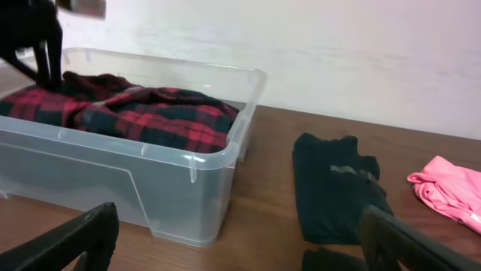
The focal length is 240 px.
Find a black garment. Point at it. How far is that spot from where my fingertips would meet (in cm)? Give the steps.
Where the fingertips would meet: pixel (237, 224), depth ≈ 9.5 cm
Black garment: pixel (339, 187), depth ≈ 32.0 cm
Forward = object depth - fingertip depth = 32.0 - 9.5 = 22.5 cm
Right of the fingertips ≈ 13.3 cm
Down from the fingertips ≈ 3.5 cm
Straight-line distance = √(forward² + right² + down²) = √(22.5² + 13.3² + 3.5²) = 26.4 cm
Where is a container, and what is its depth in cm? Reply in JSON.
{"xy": [135, 181], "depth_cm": 22.7}
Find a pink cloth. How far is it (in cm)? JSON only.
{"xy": [451, 191], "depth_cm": 33.1}
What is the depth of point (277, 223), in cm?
30.7
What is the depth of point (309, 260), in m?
0.262
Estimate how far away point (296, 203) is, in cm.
33.1
